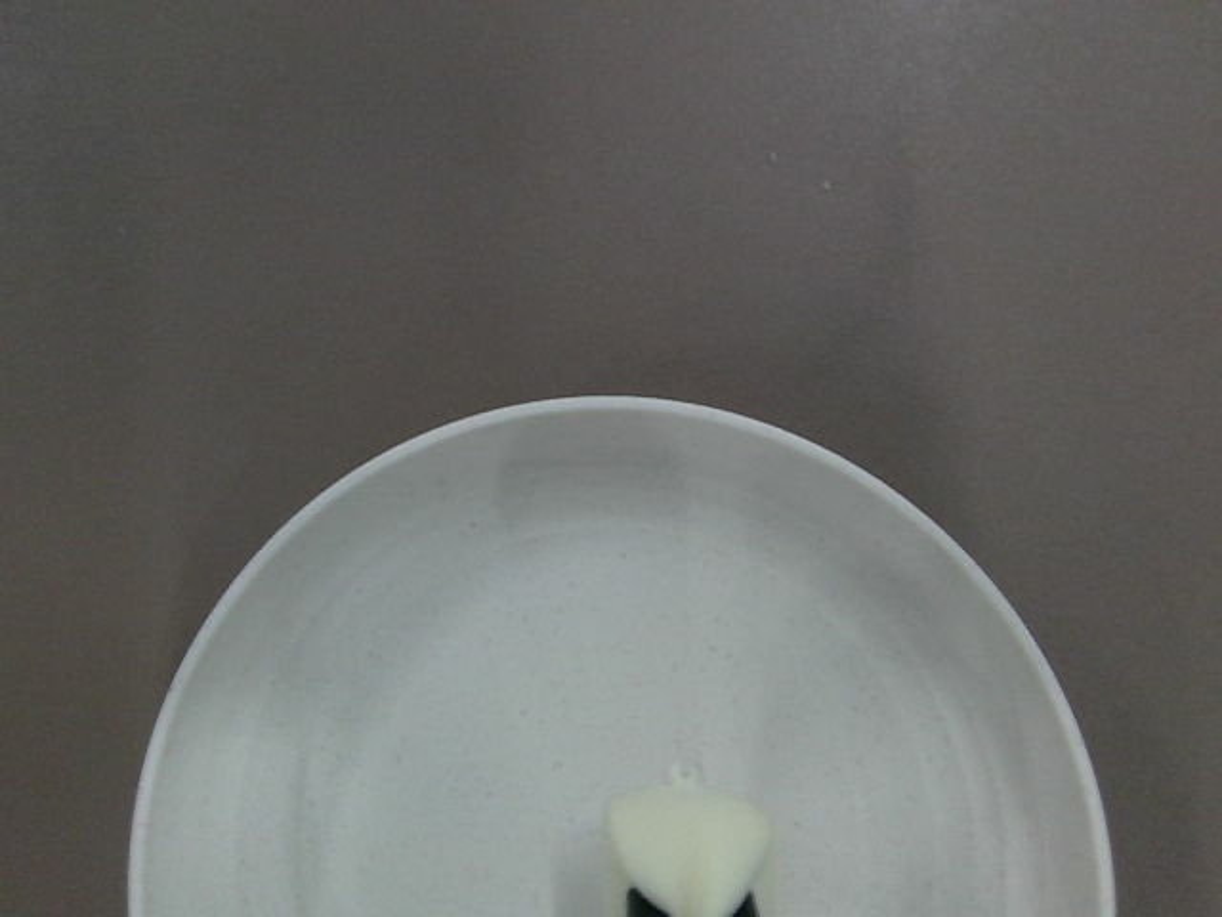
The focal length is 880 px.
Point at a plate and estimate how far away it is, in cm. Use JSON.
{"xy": [558, 600], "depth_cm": 20.4}
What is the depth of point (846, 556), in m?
0.192
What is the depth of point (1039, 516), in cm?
20.1
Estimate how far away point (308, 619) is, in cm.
19.8
